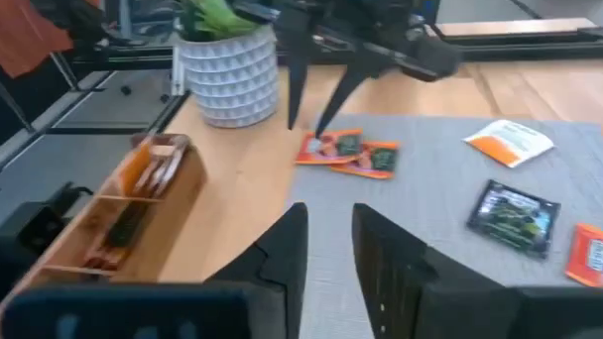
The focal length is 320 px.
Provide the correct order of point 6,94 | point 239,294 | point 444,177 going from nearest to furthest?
point 239,294 → point 444,177 → point 6,94

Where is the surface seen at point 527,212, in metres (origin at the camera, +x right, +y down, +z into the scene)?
(0.221, 0.042, 0.314)

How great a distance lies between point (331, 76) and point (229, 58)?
21.5 centimetres

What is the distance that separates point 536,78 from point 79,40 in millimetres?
829

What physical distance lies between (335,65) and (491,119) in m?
0.277

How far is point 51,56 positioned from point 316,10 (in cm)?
294.6

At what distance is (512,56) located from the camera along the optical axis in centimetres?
54.9

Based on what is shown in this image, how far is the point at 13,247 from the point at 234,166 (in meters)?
0.224

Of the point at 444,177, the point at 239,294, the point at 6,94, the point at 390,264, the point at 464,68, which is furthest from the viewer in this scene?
the point at 6,94

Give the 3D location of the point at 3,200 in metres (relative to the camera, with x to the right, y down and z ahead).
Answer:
(-1.564, 0.164, 1.665)

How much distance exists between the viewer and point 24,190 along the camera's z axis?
171.1 cm

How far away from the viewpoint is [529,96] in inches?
18.31

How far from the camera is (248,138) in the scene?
44.9cm

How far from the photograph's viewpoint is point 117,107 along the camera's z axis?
7.608ft

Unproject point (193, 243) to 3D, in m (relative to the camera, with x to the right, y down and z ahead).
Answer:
(-0.108, 0.074, 0.322)

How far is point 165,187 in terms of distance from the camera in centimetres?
31.3

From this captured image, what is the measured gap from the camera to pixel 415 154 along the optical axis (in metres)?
0.394

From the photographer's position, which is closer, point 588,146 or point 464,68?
point 588,146

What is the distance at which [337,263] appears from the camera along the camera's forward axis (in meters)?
0.292

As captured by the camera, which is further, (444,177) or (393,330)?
(444,177)

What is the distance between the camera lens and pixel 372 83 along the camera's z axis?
0.532m

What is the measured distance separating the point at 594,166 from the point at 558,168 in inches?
1.48

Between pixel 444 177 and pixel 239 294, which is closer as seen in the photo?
pixel 239 294
